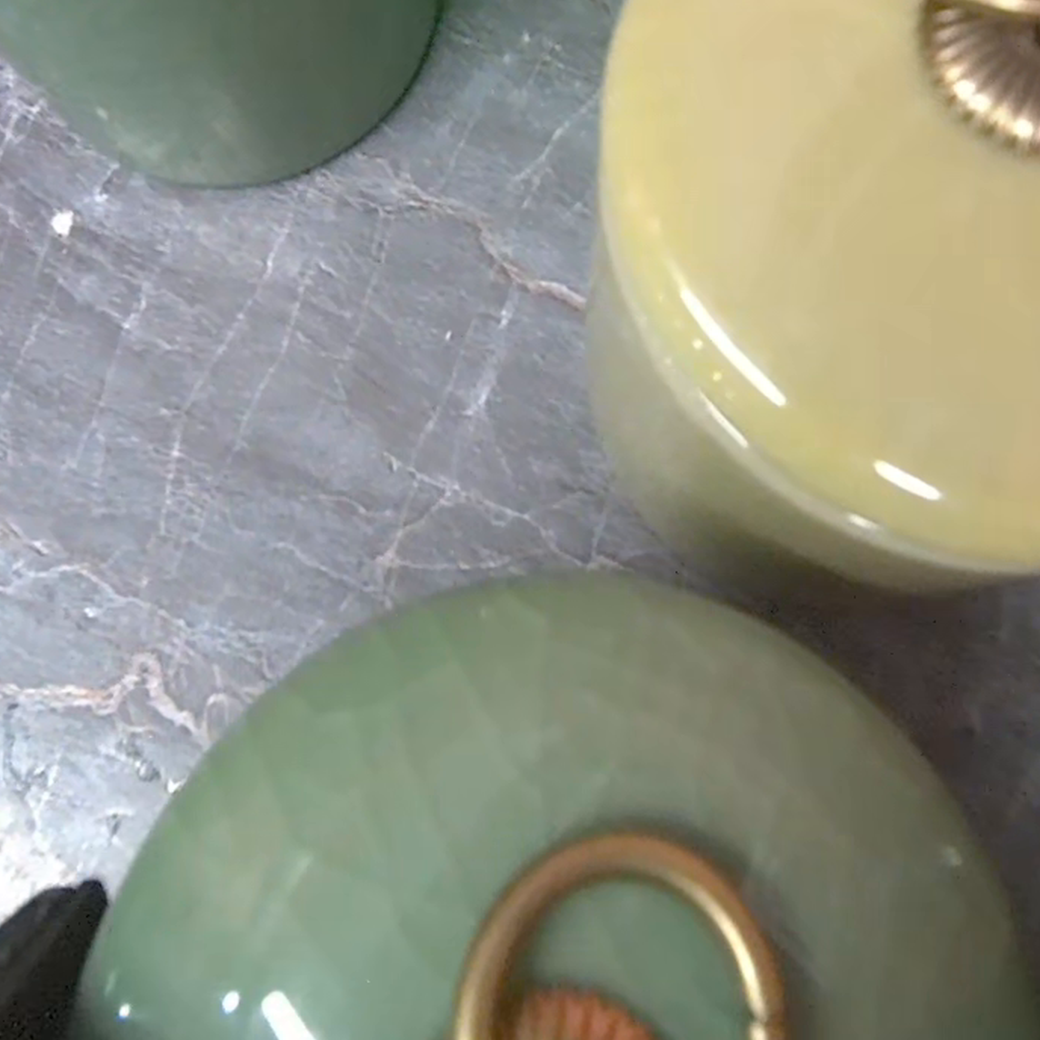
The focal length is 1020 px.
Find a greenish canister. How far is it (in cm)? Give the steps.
Pixel: (552, 717)
Edge pixels: (99, 934), (1013, 934)
Apparent span = 1013 − 99 = 914 px
Physical span ≈ 7.3 cm
Depth = focal length × physical span / apparent span = 1020 × 7.3 / 914 = 8.1 cm
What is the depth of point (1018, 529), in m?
0.087
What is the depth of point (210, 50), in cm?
15.0
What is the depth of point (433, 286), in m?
0.187
